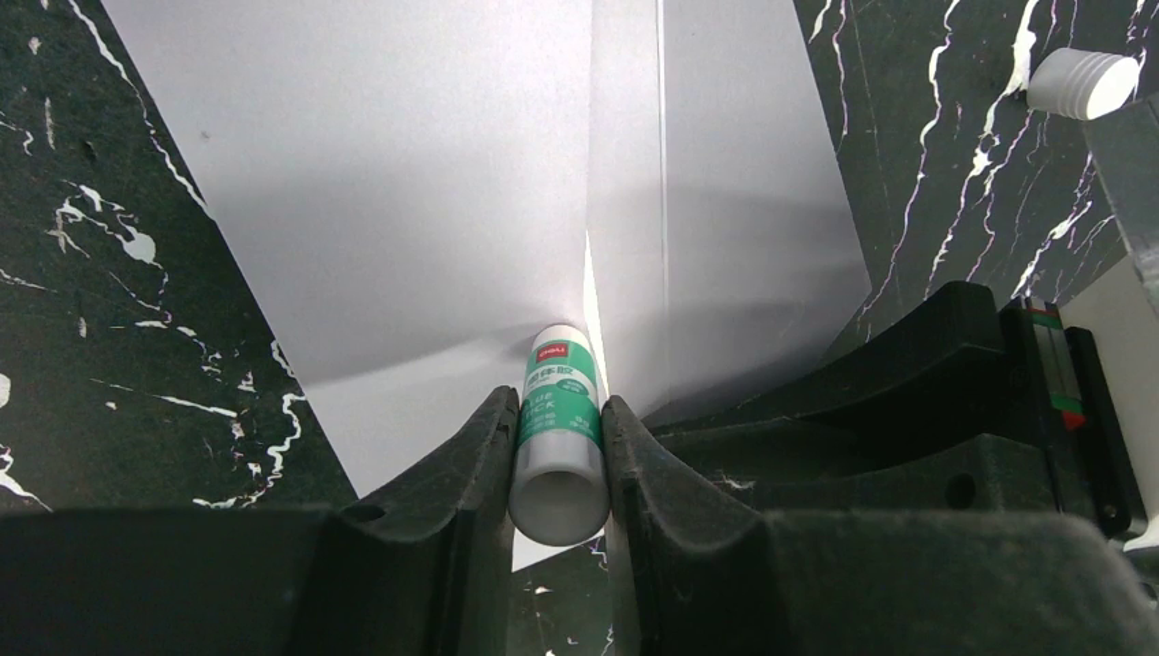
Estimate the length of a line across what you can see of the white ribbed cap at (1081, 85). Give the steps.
True span ≈ 2.1 cm
Endpoints: (1076, 119), (1088, 51)
Span in the image = √((1088 − 1076)² + (119 − 51)²) = 69 px
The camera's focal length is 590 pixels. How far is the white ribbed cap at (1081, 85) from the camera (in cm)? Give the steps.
Distance = focal length × true span / span in the image = 590 × 2.1 / 69 = 18.0 cm
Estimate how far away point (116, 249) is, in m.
0.124
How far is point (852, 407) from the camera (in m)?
0.164
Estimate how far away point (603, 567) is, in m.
0.262
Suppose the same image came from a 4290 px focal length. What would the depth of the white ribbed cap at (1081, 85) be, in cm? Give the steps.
Distance = focal length × true span / span in the image = 4290 × 2.1 / 69 = 130.6 cm
